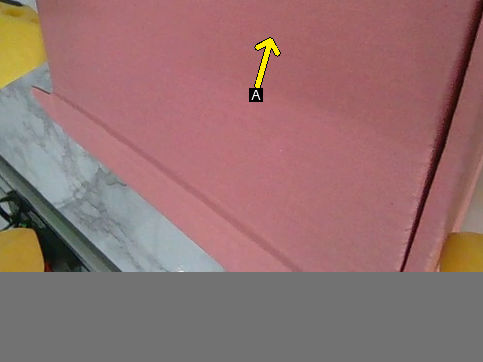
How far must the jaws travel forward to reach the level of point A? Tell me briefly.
The approach-axis offset between the TCP and point A is 26 mm.
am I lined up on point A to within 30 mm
no
